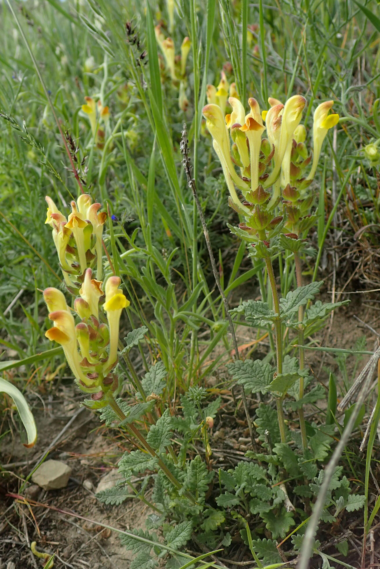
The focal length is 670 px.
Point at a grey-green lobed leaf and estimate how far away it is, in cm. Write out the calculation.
Location: (252, 374)
Edges: (226, 366), (270, 380)
Size in the image = √((270 − 226)² + (380 − 366)²) = 46 px
Actual size ≈ 1.5 cm
Depth = focal length × actual size ÷ size in the image = 670 × 1.5 ÷ 46 = 21.8 cm
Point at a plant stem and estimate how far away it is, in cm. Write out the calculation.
Location: (215, 266)
Edges: (185, 123), (253, 446)
Size in the image = √((253 − 185)² + (446 − 123)²) = 330 px
Actual size ≈ 10.5 cm
Depth = focal length × actual size ÷ size in the image = 670 × 10.5 ÷ 330 = 21.3 cm
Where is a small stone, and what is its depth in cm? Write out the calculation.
Location: (52, 475)
Edges: (32, 478), (70, 471)
Size in the image = √((70 − 32)² + (478 − 471)²) = 39 px
Actual size ≈ 1.6 cm
Depth = focal length × actual size ÷ size in the image = 670 × 1.6 ÷ 39 = 27.5 cm
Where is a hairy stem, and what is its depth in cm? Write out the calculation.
Location: (302, 353)
Edges: (297, 252), (303, 449)
Size in the image = √((303 − 297)² + (449 − 252)²) = 197 px
Actual size ≈ 6.6 cm
Depth = focal length × actual size ÷ size in the image = 670 × 6.6 ÷ 197 = 22.4 cm
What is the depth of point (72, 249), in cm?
21.3
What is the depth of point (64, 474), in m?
0.269
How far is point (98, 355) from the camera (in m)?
0.195
